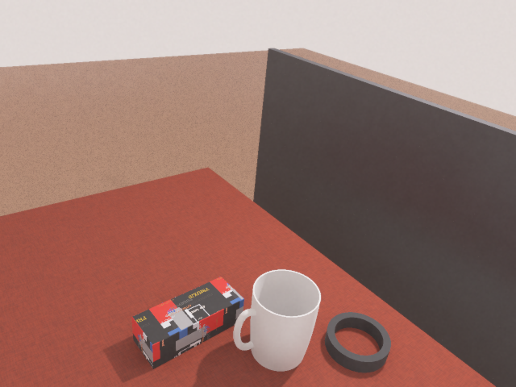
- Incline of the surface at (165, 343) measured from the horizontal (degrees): 89
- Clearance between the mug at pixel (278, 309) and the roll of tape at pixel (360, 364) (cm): 3.3
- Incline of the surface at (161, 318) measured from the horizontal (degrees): 0
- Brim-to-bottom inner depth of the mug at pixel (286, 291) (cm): 10.8
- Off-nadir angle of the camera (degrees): 60
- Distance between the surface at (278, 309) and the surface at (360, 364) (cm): 14.6
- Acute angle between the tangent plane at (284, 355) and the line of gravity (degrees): 5
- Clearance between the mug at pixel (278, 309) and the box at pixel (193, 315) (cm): 3.0
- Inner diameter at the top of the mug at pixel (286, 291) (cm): 9.3
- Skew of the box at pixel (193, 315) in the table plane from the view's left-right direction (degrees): 40
